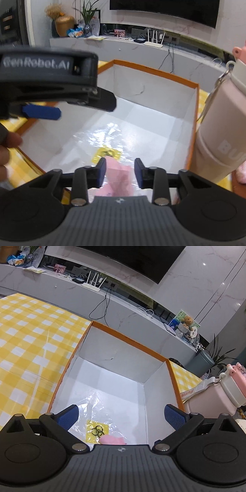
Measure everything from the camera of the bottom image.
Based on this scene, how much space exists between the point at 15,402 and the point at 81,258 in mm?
1643

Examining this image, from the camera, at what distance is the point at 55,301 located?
126.9 centimetres

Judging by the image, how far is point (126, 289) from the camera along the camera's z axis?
145.6 cm

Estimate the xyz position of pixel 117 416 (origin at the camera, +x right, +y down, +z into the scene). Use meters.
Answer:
(-0.013, 0.106, 0.307)

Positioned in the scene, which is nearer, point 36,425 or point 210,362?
point 36,425

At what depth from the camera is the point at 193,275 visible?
4.100 ft

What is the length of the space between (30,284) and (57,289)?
0.37 m

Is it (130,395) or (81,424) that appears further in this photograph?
(130,395)

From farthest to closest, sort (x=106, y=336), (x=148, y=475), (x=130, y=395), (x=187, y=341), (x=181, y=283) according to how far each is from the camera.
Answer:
(x=187, y=341) > (x=181, y=283) > (x=130, y=395) > (x=106, y=336) > (x=148, y=475)

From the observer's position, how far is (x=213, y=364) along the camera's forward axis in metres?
1.48

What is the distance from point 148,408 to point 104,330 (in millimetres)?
220

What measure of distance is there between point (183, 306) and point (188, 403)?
5.451 feet

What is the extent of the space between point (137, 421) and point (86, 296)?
133.0 centimetres

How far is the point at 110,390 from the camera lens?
34.8cm

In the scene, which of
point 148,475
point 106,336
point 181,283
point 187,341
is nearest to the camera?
point 148,475

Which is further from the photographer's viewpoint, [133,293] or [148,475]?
[133,293]

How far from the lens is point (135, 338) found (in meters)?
1.57

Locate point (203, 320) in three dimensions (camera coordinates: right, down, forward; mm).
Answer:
(1087, -662, 1623)

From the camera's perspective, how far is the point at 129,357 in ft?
1.18

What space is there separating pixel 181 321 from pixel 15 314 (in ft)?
5.67

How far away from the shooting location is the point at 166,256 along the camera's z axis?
1.07 m

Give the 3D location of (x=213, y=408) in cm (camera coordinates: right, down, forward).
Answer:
(15.1, 6.4, 19.6)

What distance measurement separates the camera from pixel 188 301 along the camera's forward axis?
148.4 centimetres
